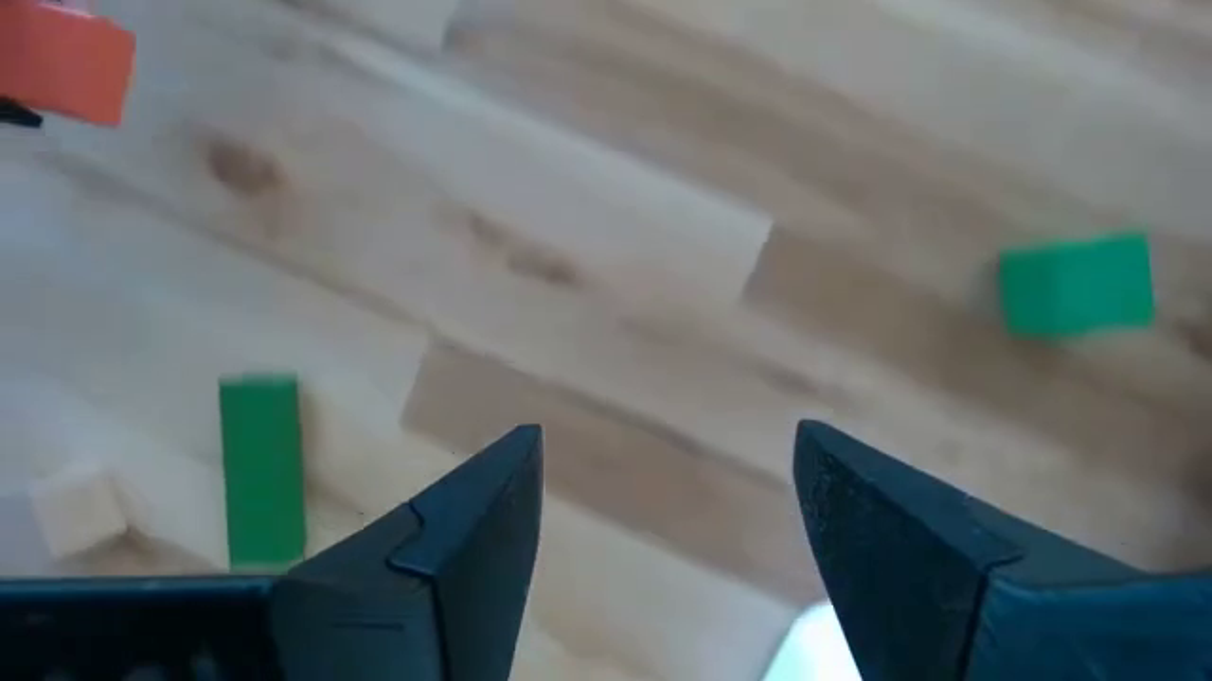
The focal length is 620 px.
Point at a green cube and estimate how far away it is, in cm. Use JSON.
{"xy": [1074, 282], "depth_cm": 19.7}
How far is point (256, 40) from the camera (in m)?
0.245
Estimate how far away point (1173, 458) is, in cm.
22.5
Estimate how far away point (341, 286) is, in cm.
24.7
